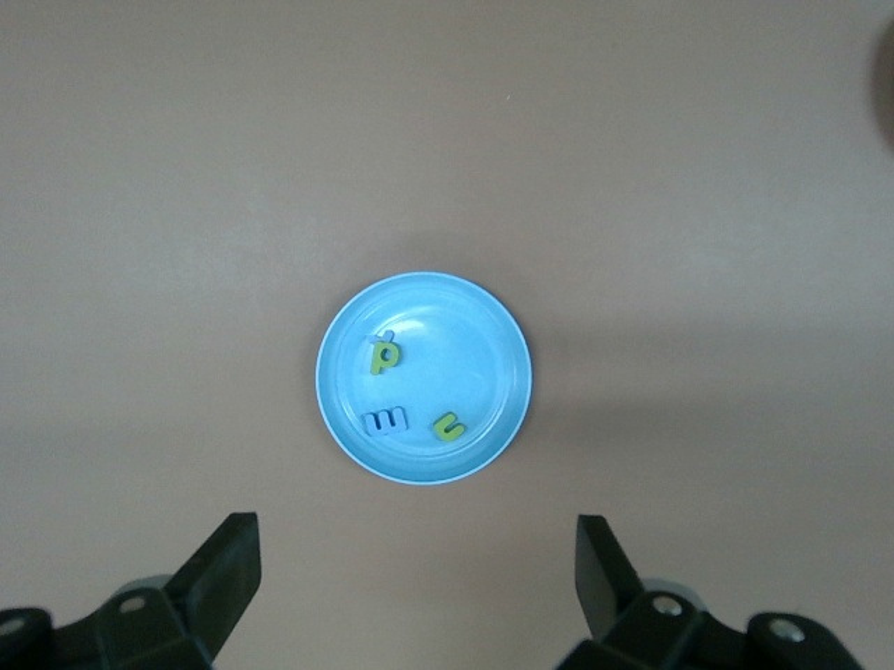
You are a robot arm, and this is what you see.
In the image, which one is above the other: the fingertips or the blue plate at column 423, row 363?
The blue plate at column 423, row 363.
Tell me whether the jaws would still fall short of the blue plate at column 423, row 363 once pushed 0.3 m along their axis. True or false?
True.
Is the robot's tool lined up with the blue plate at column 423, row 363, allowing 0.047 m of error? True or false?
True.
